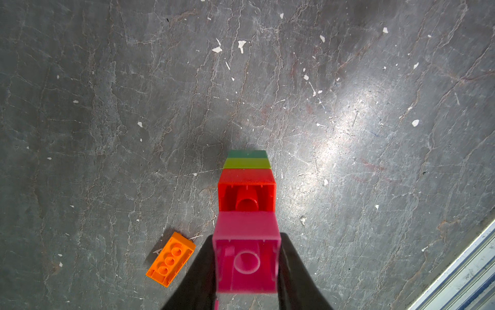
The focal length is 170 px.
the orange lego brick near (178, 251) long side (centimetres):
6.7
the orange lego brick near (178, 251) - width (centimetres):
3.2
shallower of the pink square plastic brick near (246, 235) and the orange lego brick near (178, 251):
pink square plastic brick
